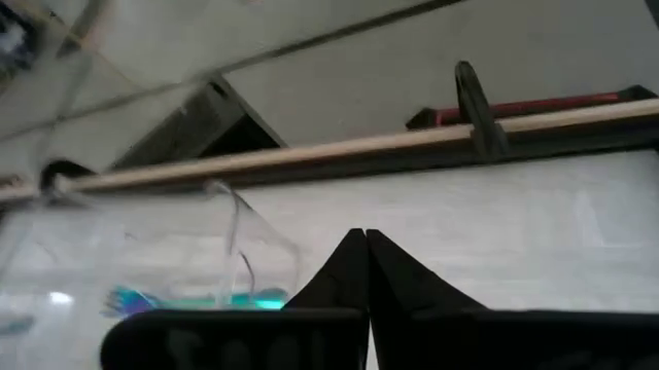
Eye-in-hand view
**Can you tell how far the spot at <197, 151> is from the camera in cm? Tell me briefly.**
Depth: 86.5cm.

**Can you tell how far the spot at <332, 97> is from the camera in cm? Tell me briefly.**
Depth: 154.4cm.

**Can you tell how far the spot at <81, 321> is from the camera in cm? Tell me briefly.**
Depth: 38.6cm.

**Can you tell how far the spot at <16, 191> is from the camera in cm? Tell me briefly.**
Depth: 55.3cm.

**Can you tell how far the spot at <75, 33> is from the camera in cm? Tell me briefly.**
Depth: 333.0cm.

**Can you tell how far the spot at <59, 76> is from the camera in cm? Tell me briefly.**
Depth: 303.8cm.

